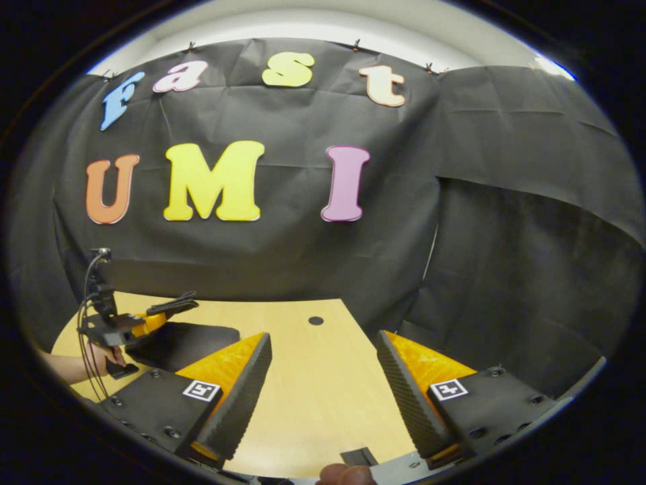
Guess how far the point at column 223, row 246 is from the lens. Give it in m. Its depth is about 0.695 metres.
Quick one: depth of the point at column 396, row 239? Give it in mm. I'd say 868 millimetres.
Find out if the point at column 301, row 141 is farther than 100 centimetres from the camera No
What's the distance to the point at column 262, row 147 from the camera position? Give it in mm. Roughly 654 millimetres from the viewpoint.
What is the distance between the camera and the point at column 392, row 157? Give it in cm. Looks like 77.5 centimetres.
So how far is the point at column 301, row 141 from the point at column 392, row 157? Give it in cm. They're about 36.9 centimetres apart.
